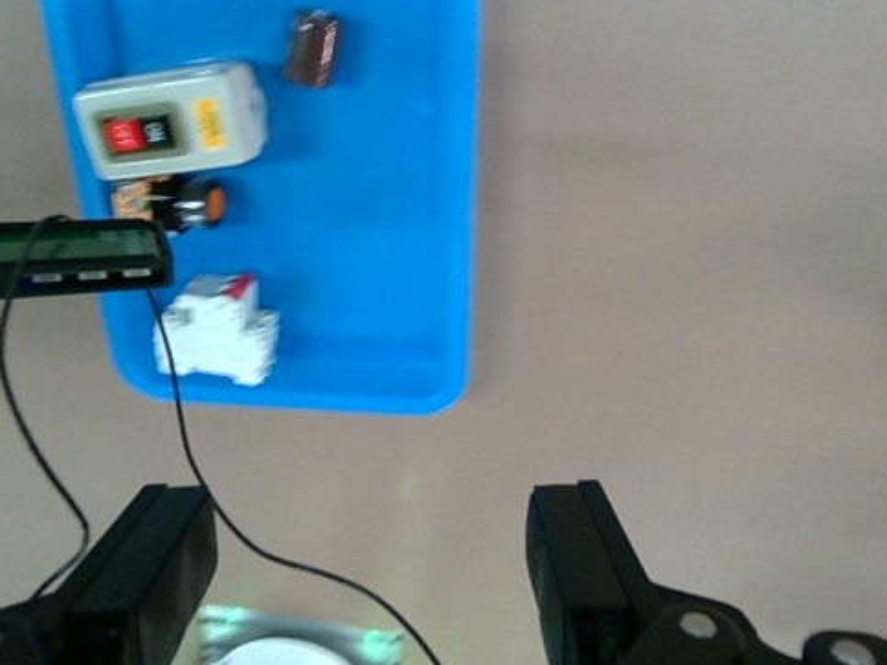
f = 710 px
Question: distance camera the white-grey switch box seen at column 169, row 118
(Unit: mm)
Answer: 424 mm

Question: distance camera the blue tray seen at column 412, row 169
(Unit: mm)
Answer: 478 mm

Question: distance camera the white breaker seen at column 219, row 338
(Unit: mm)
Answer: 504 mm

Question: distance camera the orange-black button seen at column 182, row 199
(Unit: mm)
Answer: 472 mm

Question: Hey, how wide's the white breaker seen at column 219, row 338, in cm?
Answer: 7.9 cm

